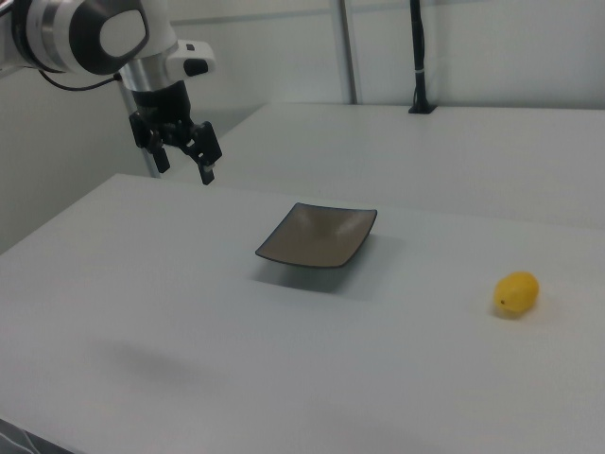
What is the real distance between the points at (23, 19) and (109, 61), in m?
0.111
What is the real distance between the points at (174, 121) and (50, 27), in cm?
21.2
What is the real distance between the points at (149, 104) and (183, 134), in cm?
6.8
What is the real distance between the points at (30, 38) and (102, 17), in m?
0.096
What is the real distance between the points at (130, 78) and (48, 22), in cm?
13.7
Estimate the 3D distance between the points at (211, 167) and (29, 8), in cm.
32.1
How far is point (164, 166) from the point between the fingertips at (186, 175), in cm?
4.4
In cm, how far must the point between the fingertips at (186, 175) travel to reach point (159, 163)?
4.9
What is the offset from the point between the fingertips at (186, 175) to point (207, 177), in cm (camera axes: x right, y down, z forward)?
3.9, 0.6, -3.7
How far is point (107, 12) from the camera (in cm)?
65.5
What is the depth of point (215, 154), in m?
0.857
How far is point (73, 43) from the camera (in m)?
0.647
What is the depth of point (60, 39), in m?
0.650
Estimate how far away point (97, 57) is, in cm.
66.3
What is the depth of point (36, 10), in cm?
66.3
